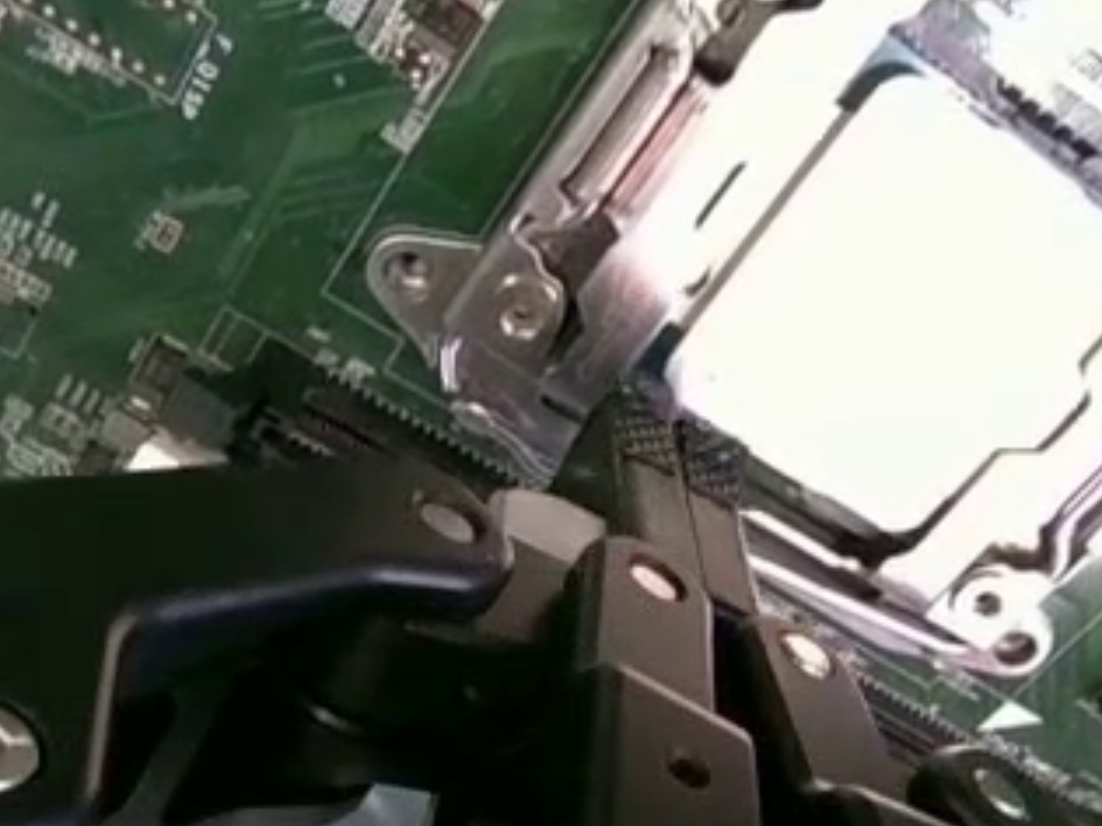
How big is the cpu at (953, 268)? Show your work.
Real size ~ 4.3 cm
Edge pixels: (800, 481), (1038, 152)
Size in the image = sqrt((1038 - 800)**2 + (481 - 152)**2) = 406 px
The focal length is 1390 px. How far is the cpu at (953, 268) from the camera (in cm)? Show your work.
Distance = focal length * real size / size in the image = 1390 * 4.3 / 406 = 14.7 cm
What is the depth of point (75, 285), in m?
0.159
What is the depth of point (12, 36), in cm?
14.4
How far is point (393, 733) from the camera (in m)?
0.110
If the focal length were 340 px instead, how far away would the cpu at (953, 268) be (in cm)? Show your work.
Distance = focal length * real size / size in the image = 340 * 4.3 / 406 = 3.6 cm
